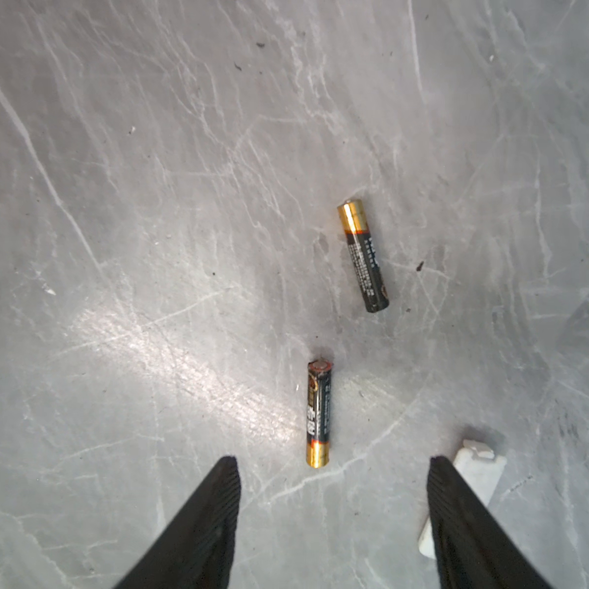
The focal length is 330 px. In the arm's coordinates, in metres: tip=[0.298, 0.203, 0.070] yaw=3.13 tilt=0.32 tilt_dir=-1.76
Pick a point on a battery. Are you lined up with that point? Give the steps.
Battery: pixel (352, 209)
Where the gripper would land: (328, 394)
Gap right in the picture ≈ 0.010 m
Gap up in the picture ≈ 0.072 m
Picture right, in the arm's axes = (cos(yaw), sin(yaw)) = (cos(3.13), sin(3.13)) = (-1.000, 0.012)
Picture up, in the arm's axes = (-sin(yaw), cos(yaw)) = (-0.012, -1.000)
Move = gap right × picture right + gap up × picture up = 0.010 × (-1.000, 0.012) + 0.072 × (-0.012, -1.000) = (-0.011, -0.072) m
Target = tip + move = (0.298, 0.203) + (-0.011, -0.072) = (0.287, 0.131) m
Length of the move = √((-0.011)² + (-0.072)²) = 0.073 m
Lined up (within 0.02 m)? 0.073 ≥ 0.02, so no
